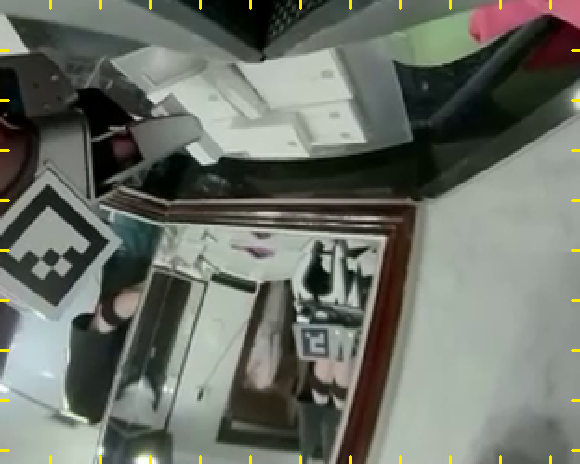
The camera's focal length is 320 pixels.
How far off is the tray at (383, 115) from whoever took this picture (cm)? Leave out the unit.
28.4
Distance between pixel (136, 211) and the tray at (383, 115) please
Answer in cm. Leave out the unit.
40.9
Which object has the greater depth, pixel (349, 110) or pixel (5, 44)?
pixel (5, 44)
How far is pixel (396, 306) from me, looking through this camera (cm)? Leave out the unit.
27.8
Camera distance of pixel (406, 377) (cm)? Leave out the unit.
24.1
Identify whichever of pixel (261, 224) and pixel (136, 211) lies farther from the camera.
pixel (136, 211)
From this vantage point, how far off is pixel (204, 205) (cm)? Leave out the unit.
46.2
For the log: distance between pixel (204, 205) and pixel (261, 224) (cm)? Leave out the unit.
10.9
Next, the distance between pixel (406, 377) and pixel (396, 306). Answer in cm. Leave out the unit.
6.2
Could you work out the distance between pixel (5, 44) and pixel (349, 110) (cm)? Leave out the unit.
47.8
